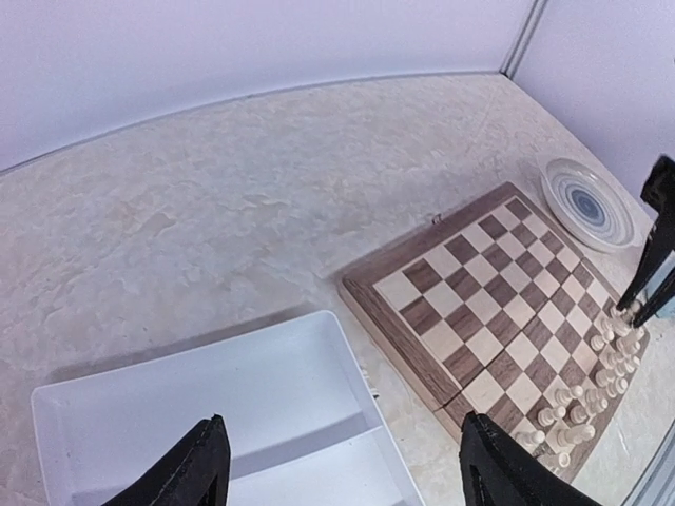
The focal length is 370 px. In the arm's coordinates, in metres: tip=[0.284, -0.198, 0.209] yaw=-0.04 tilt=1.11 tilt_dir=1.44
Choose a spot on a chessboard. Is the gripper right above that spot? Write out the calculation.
Chessboard: at (483, 305)
Where the gripper would land: (299, 474)
Error right in the image ≈ 0.169 m
Error up in the image ≈ 0.146 m
Image right, in the arm's axes = (cos(yaw), sin(yaw)) = (cos(-0.04), sin(-0.04)) = (0.999, -0.040)
Image up, in the arm's axes = (-sin(yaw), cos(yaw)) = (0.040, 0.999)
Move = error right * image right + error up * image up = 0.169 * (0.999, -0.040) + 0.146 * (0.040, 0.999) = (0.175, 0.139) m
Goal = tip + move = (0.284, -0.198) + (0.175, 0.139) = (0.459, -0.059) m
Length of the move = sqrt(0.175^2 + 0.139^2) = 0.223 m
Lined up (within 0.02 m)? 0.223 >= 0.02, so no
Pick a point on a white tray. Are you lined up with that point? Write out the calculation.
White tray: at (312, 443)
Where the gripper would land: (299, 474)
Error right in the image ≈ 0.010 m
Error up in the image ≈ 0.025 m
Image right, in the arm's axes = (cos(yaw), sin(yaw)) = (cos(-0.04), sin(-0.04)) = (0.999, -0.040)
Image up, in the arm's axes = (-sin(yaw), cos(yaw)) = (0.040, 0.999)
Move = error right * image right + error up * image up = 0.010 * (0.999, -0.040) + 0.025 * (0.040, 0.999) = (0.011, 0.025) m
Goal = tip + move = (0.284, -0.198) + (0.011, 0.025) = (0.295, -0.173) m
Length of the move = sqrt(0.011^2 + 0.025^2) = 0.027 m
Lined up (within 0.02 m)? 0.027 >= 0.02, so no
